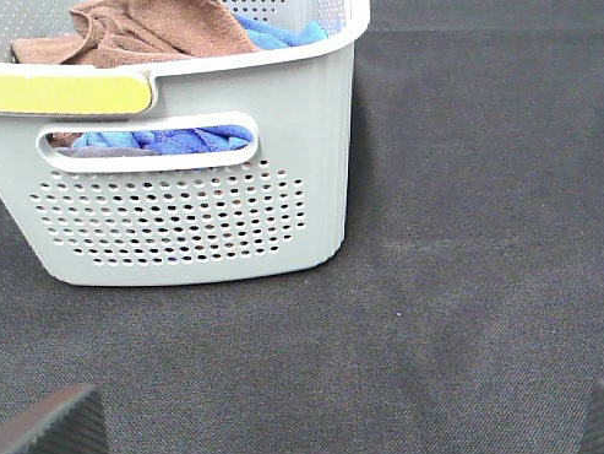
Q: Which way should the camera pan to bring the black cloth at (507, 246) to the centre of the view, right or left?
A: right
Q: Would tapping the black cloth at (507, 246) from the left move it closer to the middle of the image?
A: no
